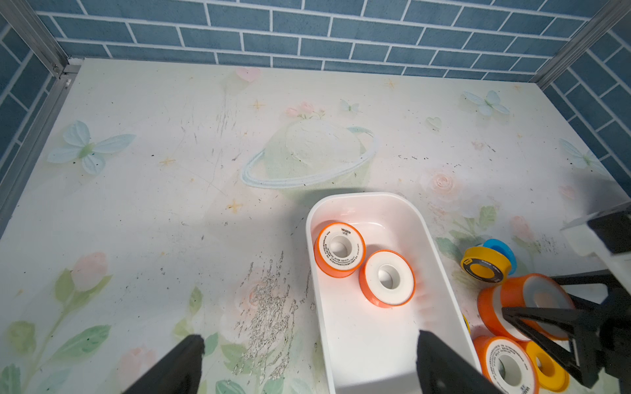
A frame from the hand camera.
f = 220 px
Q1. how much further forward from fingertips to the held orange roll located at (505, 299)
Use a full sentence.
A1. The forward distance from the fingertips along the gripper's axis to the held orange roll located at (505, 299) is 5.7 in.

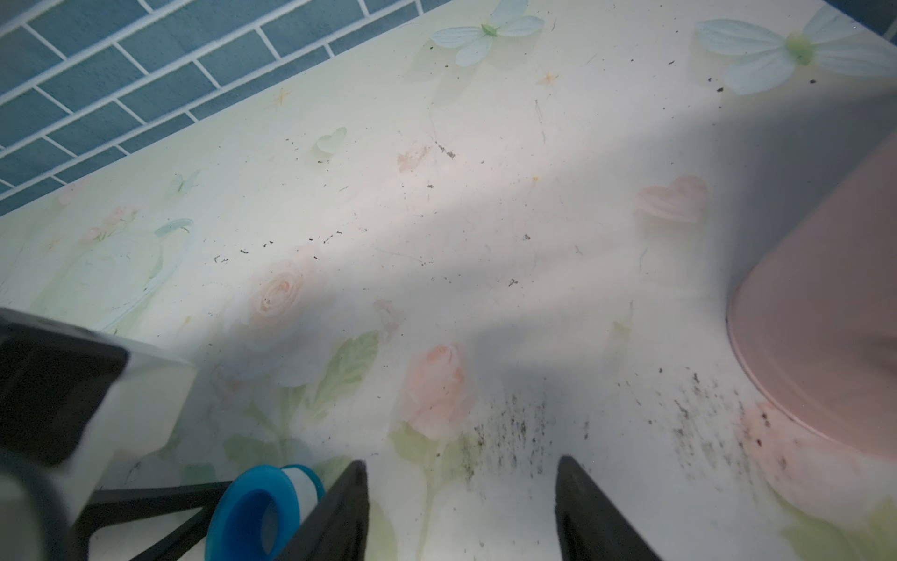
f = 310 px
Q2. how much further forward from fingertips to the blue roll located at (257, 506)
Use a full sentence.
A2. The forward distance from the fingertips along the gripper's axis to the blue roll located at (257, 506) is 1.6 in.

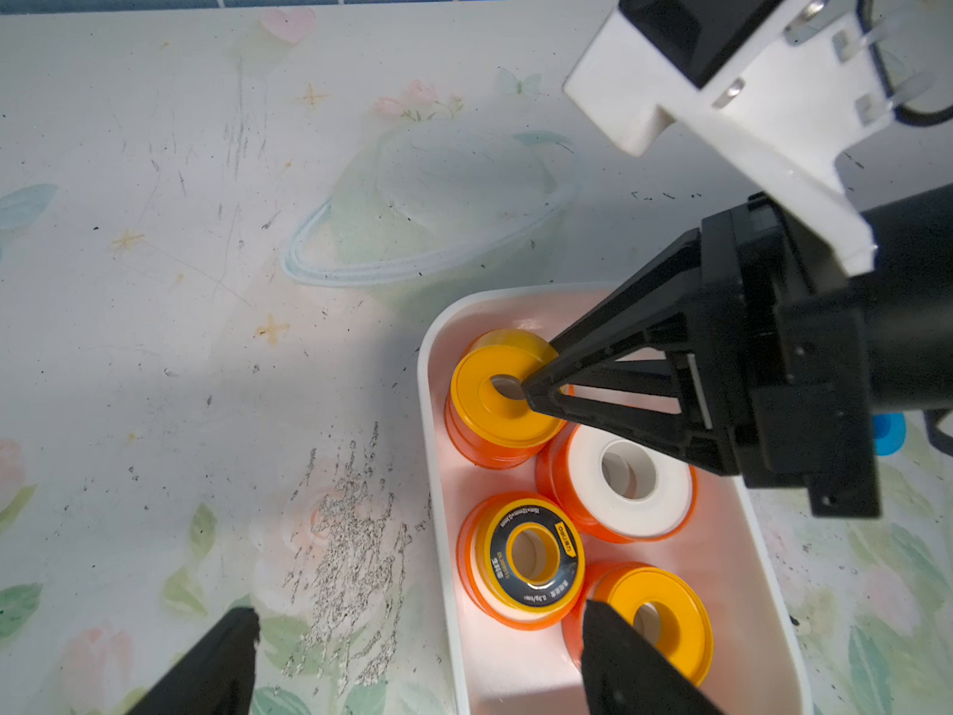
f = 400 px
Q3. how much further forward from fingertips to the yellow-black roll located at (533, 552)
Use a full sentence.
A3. The forward distance from the fingertips along the gripper's axis to the yellow-black roll located at (533, 552) is 3.9 in.

